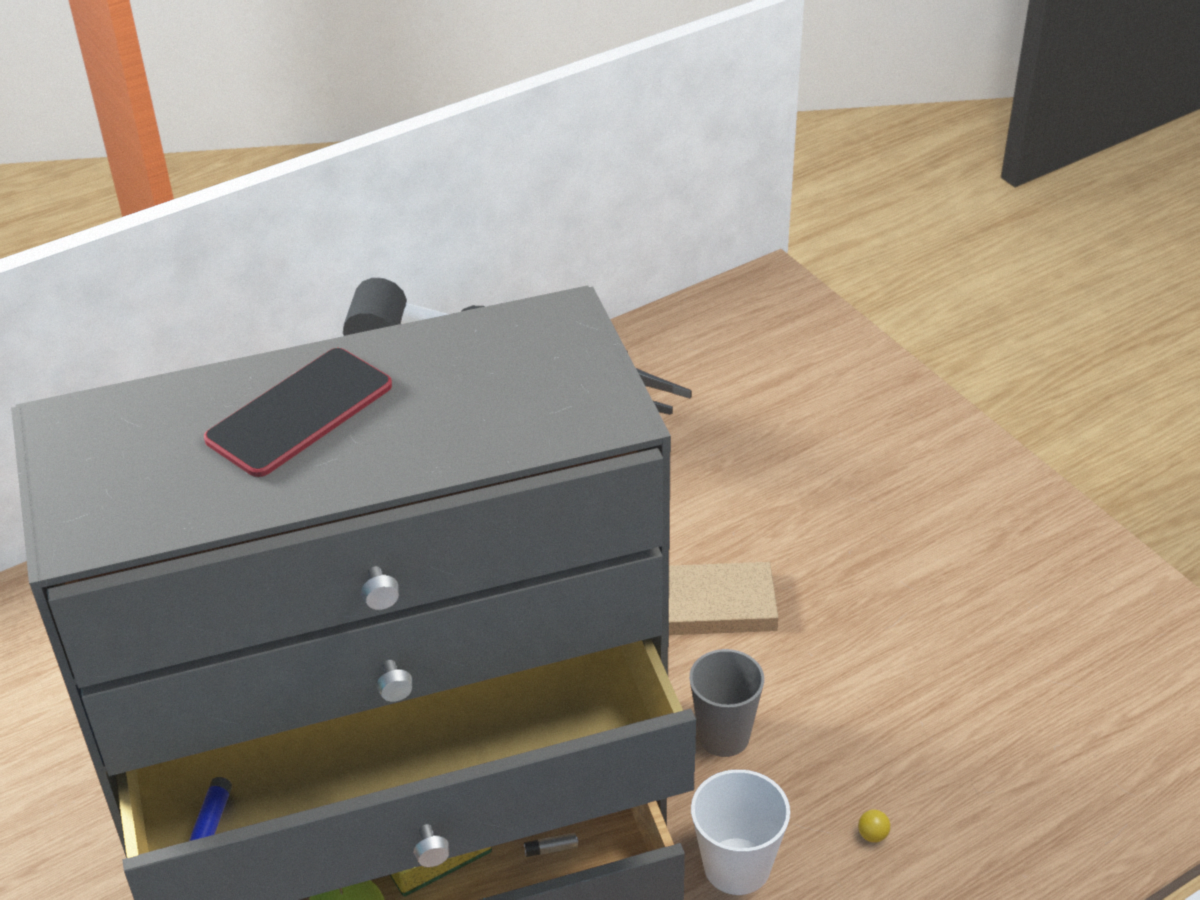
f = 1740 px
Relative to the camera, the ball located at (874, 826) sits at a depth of 1.7 m.
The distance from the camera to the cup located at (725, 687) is 1.8 m.
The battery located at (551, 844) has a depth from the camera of 1.7 m.
